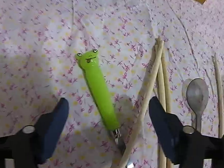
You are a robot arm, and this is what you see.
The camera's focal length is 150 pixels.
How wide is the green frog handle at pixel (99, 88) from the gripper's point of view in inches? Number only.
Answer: 0.7
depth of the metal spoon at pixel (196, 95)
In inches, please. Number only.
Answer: 6.0
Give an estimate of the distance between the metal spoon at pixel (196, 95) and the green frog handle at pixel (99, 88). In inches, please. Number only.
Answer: 4.4
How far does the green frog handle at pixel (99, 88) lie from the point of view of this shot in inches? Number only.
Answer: 5.6
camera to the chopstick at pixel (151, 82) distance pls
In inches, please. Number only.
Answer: 6.3
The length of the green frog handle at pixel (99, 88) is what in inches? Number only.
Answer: 3.2
